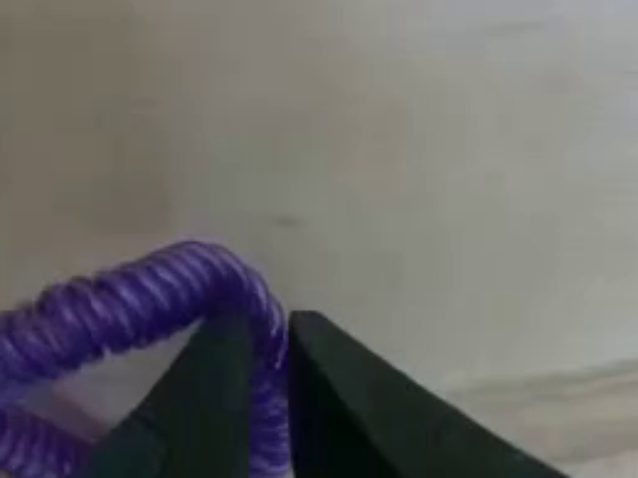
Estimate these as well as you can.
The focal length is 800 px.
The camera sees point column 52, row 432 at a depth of 0.11 m.
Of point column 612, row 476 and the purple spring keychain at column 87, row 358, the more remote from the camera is point column 612, row 476.
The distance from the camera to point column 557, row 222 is 0.11 m.
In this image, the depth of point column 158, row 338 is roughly 0.10 m.
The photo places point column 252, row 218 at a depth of 0.11 m.
